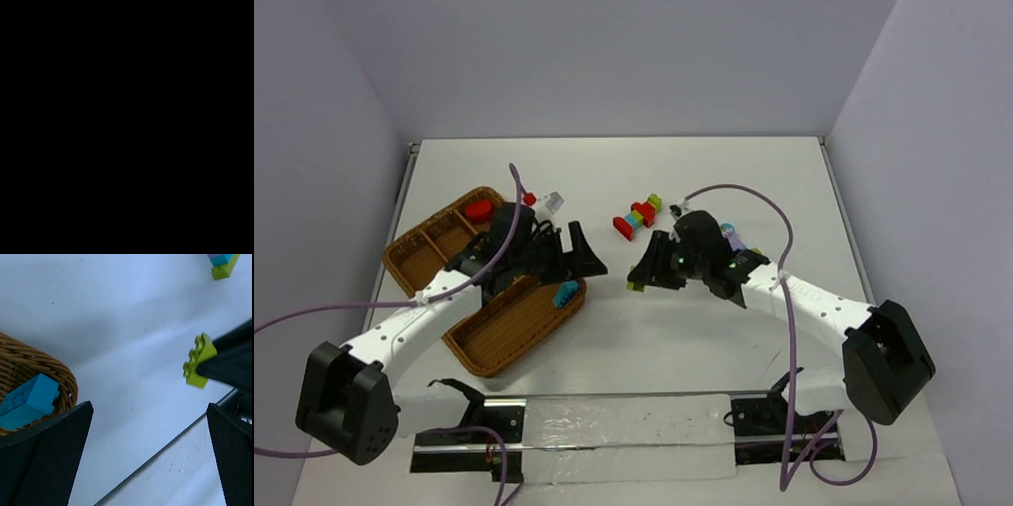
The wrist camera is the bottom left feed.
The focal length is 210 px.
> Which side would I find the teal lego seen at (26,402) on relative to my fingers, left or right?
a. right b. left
b
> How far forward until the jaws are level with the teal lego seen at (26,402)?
5 mm
